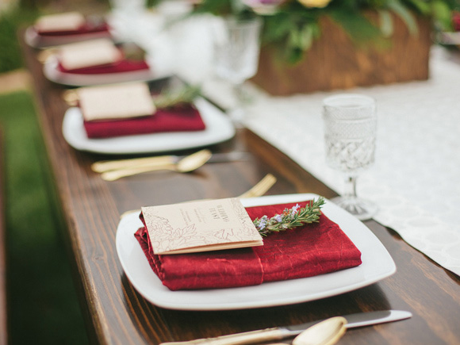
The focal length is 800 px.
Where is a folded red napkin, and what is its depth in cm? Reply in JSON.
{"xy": [258, 259], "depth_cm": 72.5}
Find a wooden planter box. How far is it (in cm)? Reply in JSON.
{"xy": [347, 62], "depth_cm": 138.7}
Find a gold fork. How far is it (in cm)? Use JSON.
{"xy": [247, 194], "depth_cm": 93.5}
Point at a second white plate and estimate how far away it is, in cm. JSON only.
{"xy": [263, 291], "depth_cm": 71.7}
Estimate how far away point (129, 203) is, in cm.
92.9
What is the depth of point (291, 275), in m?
0.73
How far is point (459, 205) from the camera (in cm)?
91.8
